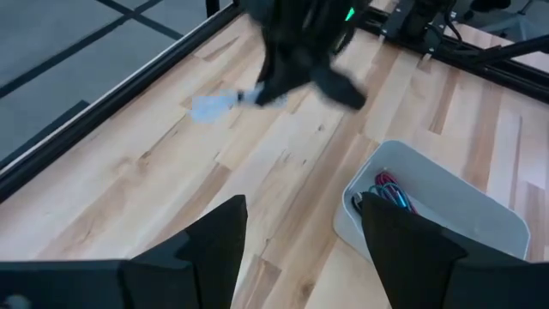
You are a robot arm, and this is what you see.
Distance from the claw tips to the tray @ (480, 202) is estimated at 14 in.
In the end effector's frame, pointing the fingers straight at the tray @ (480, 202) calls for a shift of 10 in to the right and 5 in down.
